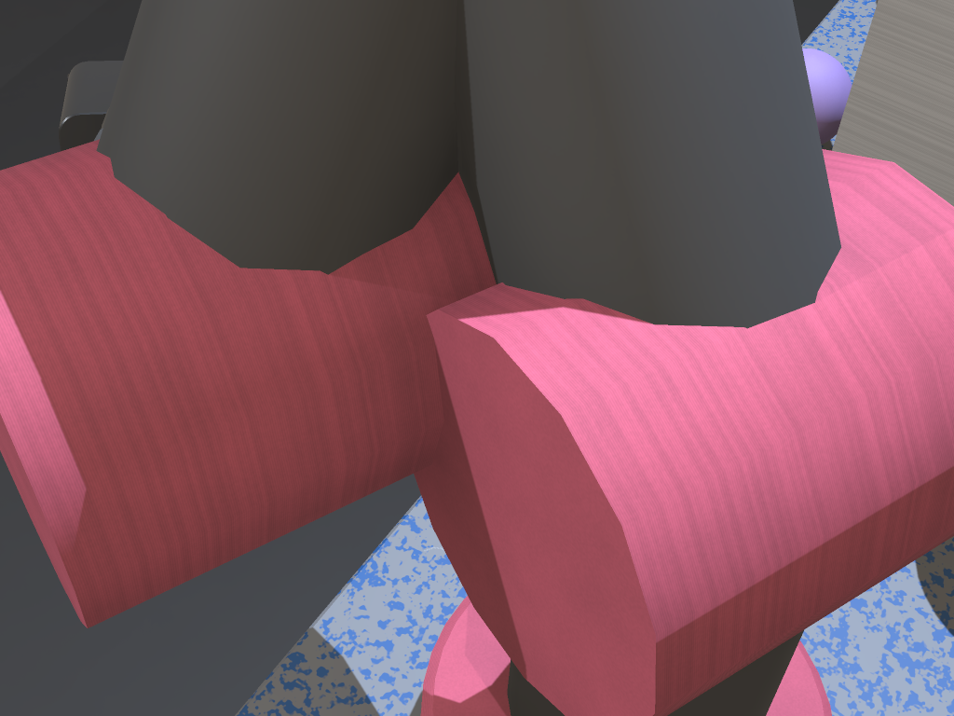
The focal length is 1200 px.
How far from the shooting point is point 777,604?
0.25m

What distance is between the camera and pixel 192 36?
243 millimetres

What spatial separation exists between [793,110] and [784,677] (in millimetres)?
231

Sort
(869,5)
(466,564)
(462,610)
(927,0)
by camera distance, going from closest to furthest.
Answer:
(466,564)
(462,610)
(927,0)
(869,5)

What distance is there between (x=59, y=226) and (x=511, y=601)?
135 mm

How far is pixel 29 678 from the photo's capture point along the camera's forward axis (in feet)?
4.04

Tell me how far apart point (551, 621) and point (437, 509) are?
5.2 cm

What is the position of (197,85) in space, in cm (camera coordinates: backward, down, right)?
(-24.3, -5.5, -5.6)

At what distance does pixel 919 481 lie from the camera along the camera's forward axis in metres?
0.26

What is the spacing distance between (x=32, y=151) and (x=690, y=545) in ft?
5.83

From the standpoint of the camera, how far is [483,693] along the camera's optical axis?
40.2cm

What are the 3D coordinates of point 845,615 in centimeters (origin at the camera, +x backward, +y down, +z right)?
(-46.8, 10.0, 14.3)

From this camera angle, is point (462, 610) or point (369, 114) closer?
point (369, 114)

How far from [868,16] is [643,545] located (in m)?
0.64

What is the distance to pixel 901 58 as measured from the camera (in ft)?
1.85

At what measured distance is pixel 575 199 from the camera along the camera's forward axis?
243mm

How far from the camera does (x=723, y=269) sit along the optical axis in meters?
0.24

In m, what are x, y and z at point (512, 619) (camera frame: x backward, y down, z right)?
(-0.296, 0.064, 0.009)

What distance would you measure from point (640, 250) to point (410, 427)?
72mm

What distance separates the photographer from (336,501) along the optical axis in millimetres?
288

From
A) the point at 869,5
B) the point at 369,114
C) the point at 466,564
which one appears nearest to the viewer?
the point at 369,114

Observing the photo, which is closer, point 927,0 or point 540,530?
point 540,530
